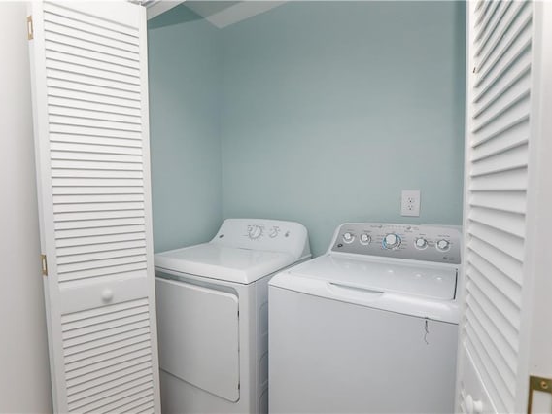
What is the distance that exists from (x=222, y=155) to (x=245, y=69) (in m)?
0.62

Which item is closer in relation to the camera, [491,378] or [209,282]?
[491,378]

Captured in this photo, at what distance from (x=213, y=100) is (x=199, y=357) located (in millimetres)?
1673

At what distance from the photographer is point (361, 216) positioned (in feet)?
6.04

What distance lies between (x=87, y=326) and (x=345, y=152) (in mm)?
1529

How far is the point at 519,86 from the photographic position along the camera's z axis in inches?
21.7

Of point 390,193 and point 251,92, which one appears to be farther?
point 251,92

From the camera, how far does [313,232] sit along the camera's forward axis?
2004 millimetres

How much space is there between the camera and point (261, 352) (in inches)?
57.6

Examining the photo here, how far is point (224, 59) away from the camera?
2312mm

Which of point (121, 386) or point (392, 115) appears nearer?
point (121, 386)

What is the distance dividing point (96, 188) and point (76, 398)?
2.67 ft

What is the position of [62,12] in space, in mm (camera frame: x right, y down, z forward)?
(-754, -689, 1106)

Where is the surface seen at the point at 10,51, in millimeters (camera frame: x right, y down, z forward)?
(-996, -581, 1169)

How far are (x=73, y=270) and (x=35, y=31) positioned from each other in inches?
33.2

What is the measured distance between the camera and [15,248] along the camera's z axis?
120cm

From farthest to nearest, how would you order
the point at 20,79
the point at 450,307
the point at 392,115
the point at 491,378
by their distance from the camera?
the point at 392,115 > the point at 20,79 > the point at 450,307 > the point at 491,378

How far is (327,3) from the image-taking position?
1866 mm

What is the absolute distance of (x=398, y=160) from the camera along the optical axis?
1719 millimetres

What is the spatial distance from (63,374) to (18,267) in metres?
0.44

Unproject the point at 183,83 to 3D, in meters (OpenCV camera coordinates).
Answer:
(-0.60, -0.80, 2.03)

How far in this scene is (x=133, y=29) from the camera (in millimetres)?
1277

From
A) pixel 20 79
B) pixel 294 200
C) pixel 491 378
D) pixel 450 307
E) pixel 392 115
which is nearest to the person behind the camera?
pixel 491 378
